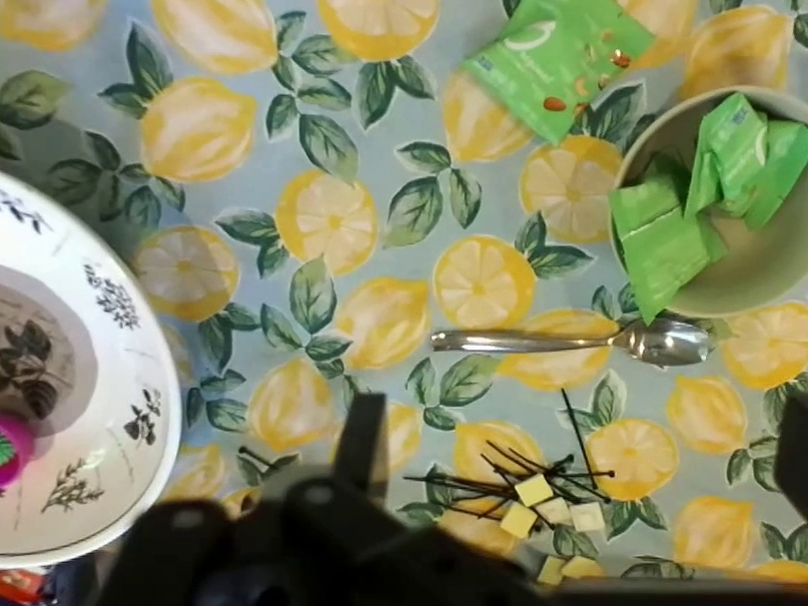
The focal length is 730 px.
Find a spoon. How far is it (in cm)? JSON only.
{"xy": [671, 343], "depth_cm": 54.2}
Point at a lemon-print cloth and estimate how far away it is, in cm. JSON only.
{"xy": [337, 212], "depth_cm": 53.2}
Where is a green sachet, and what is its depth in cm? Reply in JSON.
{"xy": [791, 139], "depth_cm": 45.0}
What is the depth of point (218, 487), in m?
0.632
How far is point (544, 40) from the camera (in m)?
0.459
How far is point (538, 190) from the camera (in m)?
0.520
